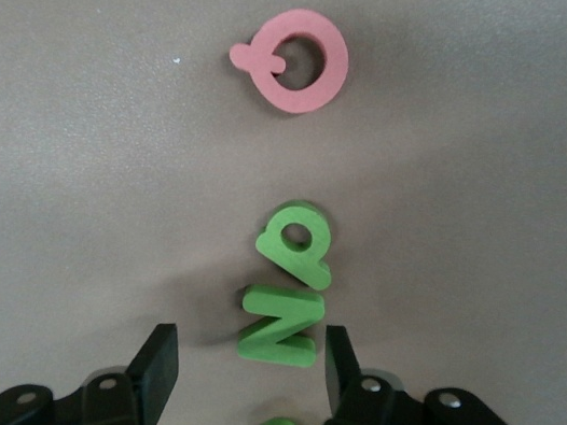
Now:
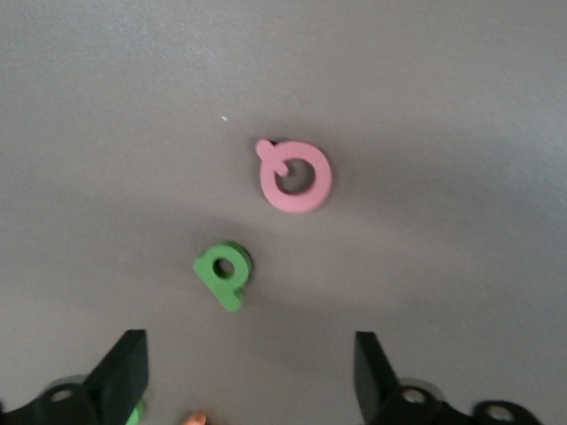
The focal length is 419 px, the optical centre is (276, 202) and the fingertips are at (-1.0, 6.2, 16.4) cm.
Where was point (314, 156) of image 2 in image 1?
[305, 20]
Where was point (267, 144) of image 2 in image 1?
[242, 47]
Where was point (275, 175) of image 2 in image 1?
[274, 77]
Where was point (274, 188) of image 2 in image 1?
[282, 92]
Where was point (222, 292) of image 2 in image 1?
[303, 268]
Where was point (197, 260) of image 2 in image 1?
[260, 237]
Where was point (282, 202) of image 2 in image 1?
[304, 102]
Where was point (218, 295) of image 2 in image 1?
[299, 274]
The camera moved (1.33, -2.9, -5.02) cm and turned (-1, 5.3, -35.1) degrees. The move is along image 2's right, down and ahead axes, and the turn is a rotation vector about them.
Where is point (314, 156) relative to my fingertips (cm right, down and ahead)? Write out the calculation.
Match in image 1: (305, 20)
Lens distortion: small
Corrected for the turn = (305, 20) rotated by (1, -5.3, 35.1) degrees = (369, 52)
Disparity in y = 52 - 156 = -104 px
Pixels from centre = 52 - 202 = -150 px
Depth = (focal length · move down - pixels from centre · move ahead) / disparity = (419 · (-2.9) - (-150) · (-5.02)) / (-104) = (-1215.1 - 753) / (-104) = -1968.1 / (-104) = 18.9 cm
Right of the camera = (x - centre x) · depth / focal length = (314 - 276) · 18.9 / 419 = 1.7 cm
Down from the camera = (y - centre y) · depth / focal length = (156 - 202) · 18.9 / 419 = -2.1 cm
From the fingertips = (right, down, depth) - fingertips = (1.7, -2.1, 18.9) - (-1.0, 6.2, 16.4) = (2.7, -8.3, 2.5) cm
Would the fingertips close on that exact spot? no
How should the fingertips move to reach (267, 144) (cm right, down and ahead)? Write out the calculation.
Match in image 1: (242, 47)
Lens distortion: small
Corrected for the turn = (242, 47) rotated by (1, -5.3, 35.1) degrees = (303, 36)
Disparity in y = 36 - 144 = -108 px
Pixels from centre = 36 - 202 = -166 px
Depth = (focal length · move down - pixels from centre · move ahead) / disparity = (419 · (-2.9) - (-166) · (-5.02)) / (-108) = (-1215.1 - 833.32) / (-108) = -2048.42 / (-108) = 19.0 cm
Right of the camera = (x - centre x) · depth / focal length = (267 - 276) · 19.0 / 419 = -0.4 cm
Down from the camera = (y - centre y) · depth / focal length = (144 - 202) · 19.0 / 419 = -2.6 cm
From the fingertips = (right, down, depth) - fingertips = (-0.4, -2.6, 19.0) - (-1.0, 6.2, 16.4) = (0.6, -8.8, 2.6) cm
Would the fingertips close on that exact spot? no
